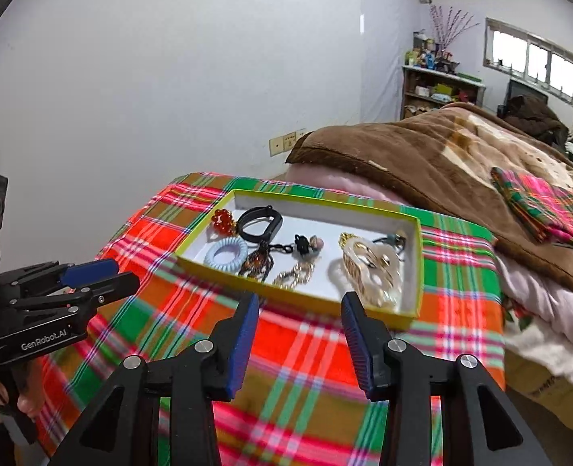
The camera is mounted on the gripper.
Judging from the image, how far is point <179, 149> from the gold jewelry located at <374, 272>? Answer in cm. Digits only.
90.5
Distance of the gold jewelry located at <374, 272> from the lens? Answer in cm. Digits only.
23.1
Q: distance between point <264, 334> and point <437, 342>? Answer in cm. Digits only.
17.2
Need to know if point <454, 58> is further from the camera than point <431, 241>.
yep
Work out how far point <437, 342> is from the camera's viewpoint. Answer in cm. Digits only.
19.3
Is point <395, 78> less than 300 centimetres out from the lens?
yep
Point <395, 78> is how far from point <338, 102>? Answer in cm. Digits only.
81.1
